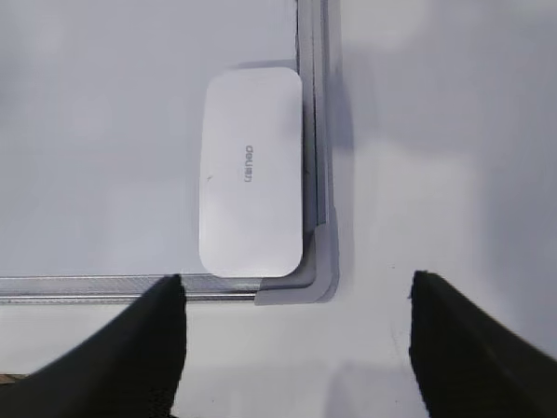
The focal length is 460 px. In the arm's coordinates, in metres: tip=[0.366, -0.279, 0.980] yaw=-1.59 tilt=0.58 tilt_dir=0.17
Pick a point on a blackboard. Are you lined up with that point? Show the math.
Blackboard: pixel (321, 169)
Going straight down, the gripper lands at: (322, 286)
Offset right in the picture ≈ 0.000 m
Offset up in the picture ≈ 0.075 m
Picture right, in the arm's axes = (cos(yaw), sin(yaw)) = (cos(-1.59), sin(-1.59)) = (-0.019, -1.000)
Picture up, in the arm's axes = (-sin(yaw), cos(yaw)) = (1.000, -0.019)
Move = offset right · picture right + offset up · picture up = 0.000 · (-0.019, -1.000) + 0.075 · (1.000, -0.019) = (0.075, -0.001) m
Goal = tip + move = (0.366, -0.279) + (0.075, -0.001) = (0.441, -0.280) m
Distance to move = √(0.075² + (-0.001)²) = 0.075 m
Lined up (within 0.02 m)? 0.075 ≥ 0.02, so no
